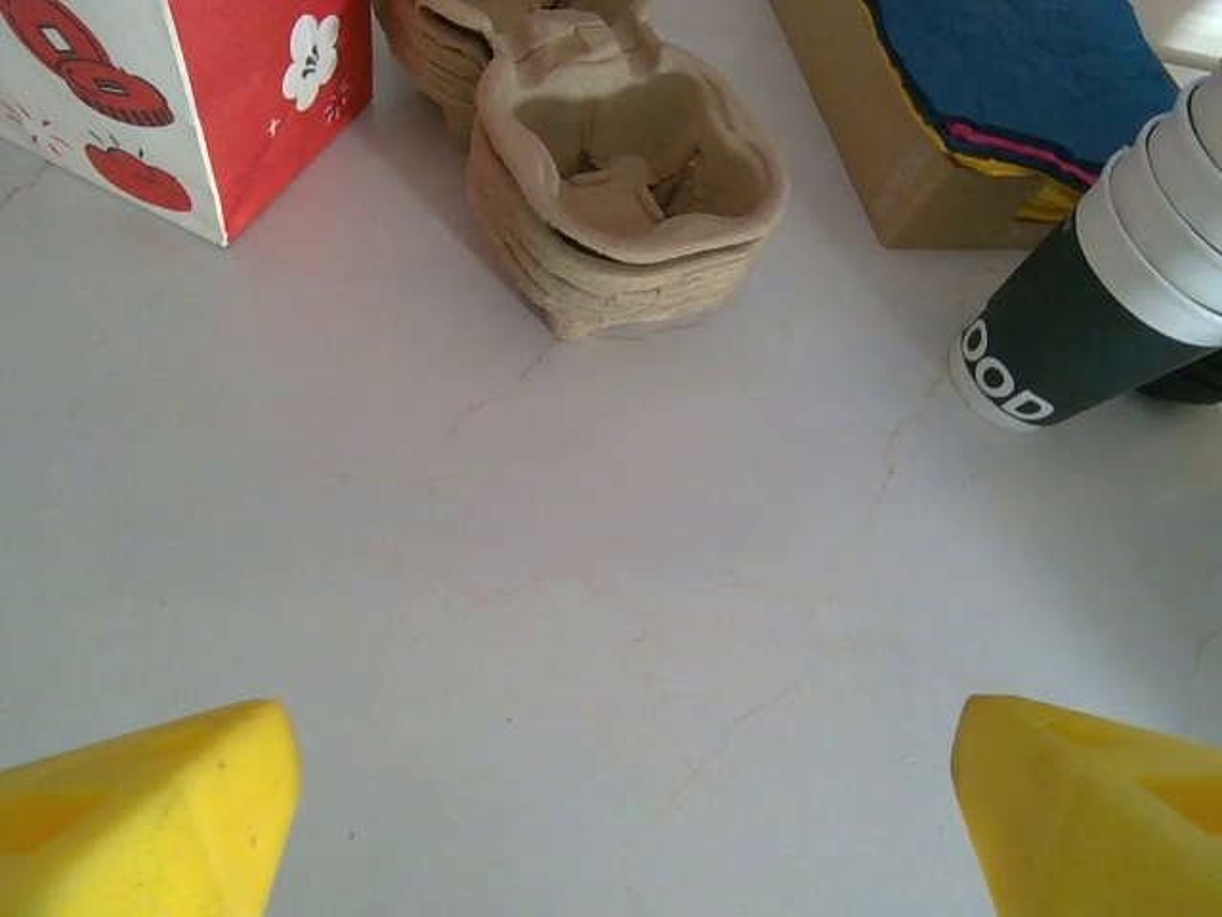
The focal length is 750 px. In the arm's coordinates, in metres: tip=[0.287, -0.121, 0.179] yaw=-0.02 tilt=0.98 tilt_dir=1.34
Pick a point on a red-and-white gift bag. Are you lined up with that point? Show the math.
Red-and-white gift bag: pixel (182, 98)
Spot straight below the gripper: (473, 812)
Offset right in the picture ~ -0.115 m
Offset up in the picture ~ 0.198 m
Picture right, in the arm's axes = (cos(yaw), sin(yaw)) = (cos(-0.02), sin(-0.02)) = (1.000, -0.020)
Picture up, in the arm's axes = (-sin(yaw), cos(yaw)) = (0.020, 1.000)
Move = offset right * picture right + offset up * picture up = -0.115 * (1.000, -0.020) + 0.198 * (0.020, 1.000) = (-0.111, 0.200) m
Goal = tip + move = (0.287, -0.121) + (-0.111, 0.200) = (0.176, 0.079) m
Length of the move = sqrt((-0.111)**2 + 0.200**2) = 0.229 m
Lined up (within 0.02 m)? 0.229 >= 0.02, so no
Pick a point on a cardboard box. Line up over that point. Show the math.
Cardboard box: pixel (869, 134)
Spot straight below the gripper: (473, 812)
Offset right in the picture ~ 0.177 m
Offset up in the picture ~ 0.320 m
Picture right, in the arm's axes = (cos(yaw), sin(yaw)) = (cos(-0.02), sin(-0.02)) = (1.000, -0.020)
Picture up, in the arm's axes = (-sin(yaw), cos(yaw)) = (0.020, 1.000)
Move = offset right * picture right + offset up * picture up = 0.177 * (1.000, -0.020) + 0.320 * (0.020, 1.000) = (0.183, 0.316) m
Goal = tip + move = (0.287, -0.121) + (0.183, 0.316) = (0.470, 0.195) m
Length of the move = sqrt(0.183**2 + 0.316**2) = 0.365 m
Lined up before the move (within 0.02 m)? 0.365 >= 0.02, so no
